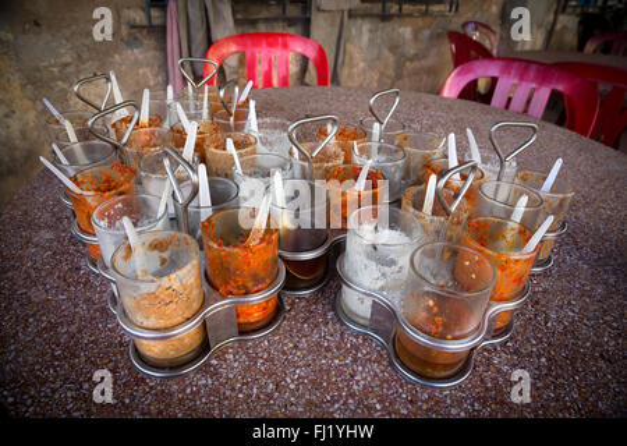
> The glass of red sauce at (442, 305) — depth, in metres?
Depth: 0.29 m.
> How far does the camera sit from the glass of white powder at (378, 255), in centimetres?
32 cm, roughly.
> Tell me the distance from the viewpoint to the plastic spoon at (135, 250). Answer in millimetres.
About 297 mm from the camera.
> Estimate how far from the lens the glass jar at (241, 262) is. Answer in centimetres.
Maybe 31 cm.
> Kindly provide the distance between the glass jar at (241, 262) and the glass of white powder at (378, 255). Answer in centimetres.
It comes to 9 cm.
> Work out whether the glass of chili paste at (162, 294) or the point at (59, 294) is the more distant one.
Looks like the point at (59, 294).
